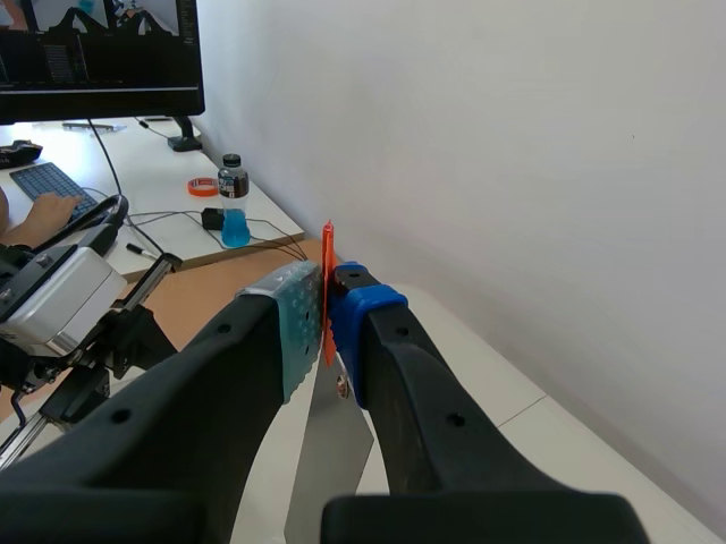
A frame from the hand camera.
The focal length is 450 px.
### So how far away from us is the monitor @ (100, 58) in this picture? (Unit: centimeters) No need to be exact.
around 117 cm

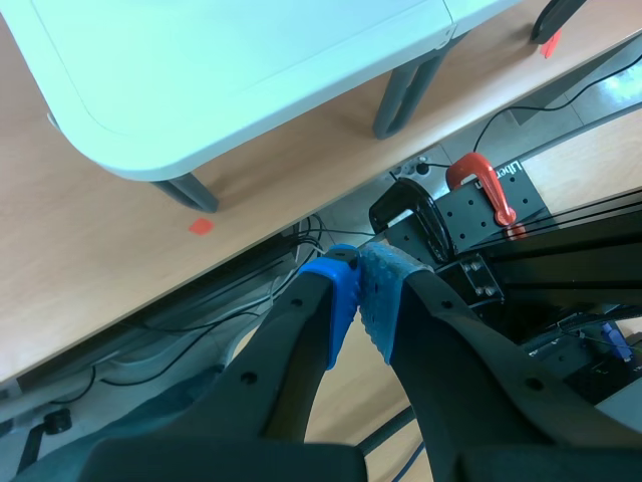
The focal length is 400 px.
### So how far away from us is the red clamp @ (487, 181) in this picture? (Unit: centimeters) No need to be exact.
around 46 cm

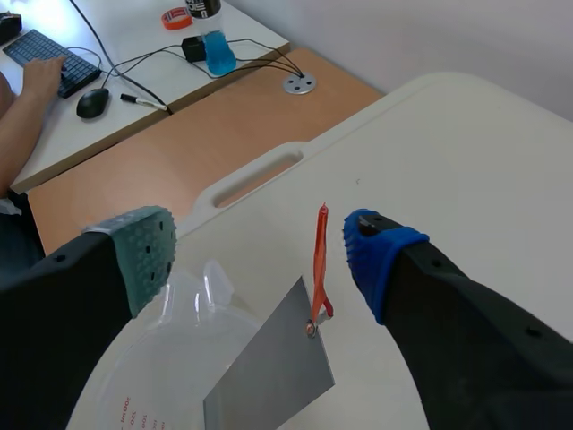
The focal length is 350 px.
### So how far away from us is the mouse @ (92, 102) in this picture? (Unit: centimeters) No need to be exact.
around 79 cm

